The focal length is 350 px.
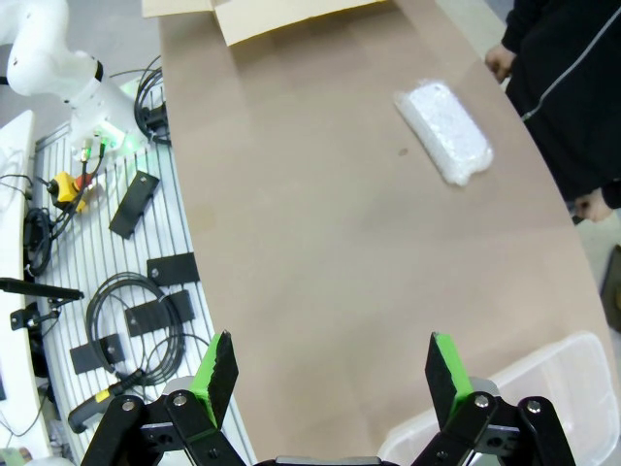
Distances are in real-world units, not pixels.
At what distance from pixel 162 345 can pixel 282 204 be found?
1.228 feet

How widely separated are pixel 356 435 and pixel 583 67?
66.2 centimetres

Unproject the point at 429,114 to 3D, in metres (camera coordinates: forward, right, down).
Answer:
(0.480, 0.177, -0.188)

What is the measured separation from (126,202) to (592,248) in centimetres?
190.2

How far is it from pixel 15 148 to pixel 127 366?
716 millimetres

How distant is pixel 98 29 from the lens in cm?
190.0

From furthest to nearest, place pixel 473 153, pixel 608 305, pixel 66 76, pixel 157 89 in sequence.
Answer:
pixel 608 305 → pixel 157 89 → pixel 66 76 → pixel 473 153

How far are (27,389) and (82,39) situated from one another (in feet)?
8.27

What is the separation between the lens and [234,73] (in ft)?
1.96

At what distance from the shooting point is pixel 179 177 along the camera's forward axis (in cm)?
55.3

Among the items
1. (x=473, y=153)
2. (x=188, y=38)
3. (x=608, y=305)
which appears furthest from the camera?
(x=608, y=305)

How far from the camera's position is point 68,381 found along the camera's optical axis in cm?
62.3

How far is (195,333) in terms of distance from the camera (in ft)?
2.08

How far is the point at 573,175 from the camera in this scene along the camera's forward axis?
1.709 ft

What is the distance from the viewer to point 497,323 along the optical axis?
1.471ft

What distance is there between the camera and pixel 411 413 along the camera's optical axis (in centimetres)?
43.3

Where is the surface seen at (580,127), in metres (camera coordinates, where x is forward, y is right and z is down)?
(0.446, 0.457, -0.191)

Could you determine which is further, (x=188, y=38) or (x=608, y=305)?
(x=608, y=305)

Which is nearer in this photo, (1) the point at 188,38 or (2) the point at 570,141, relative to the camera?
(2) the point at 570,141

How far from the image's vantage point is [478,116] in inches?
20.75

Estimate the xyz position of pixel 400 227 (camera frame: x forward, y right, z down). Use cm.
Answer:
(49.6, 12.9, -1.9)

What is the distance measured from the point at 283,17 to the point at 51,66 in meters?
0.42

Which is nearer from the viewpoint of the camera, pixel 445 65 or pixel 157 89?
pixel 445 65
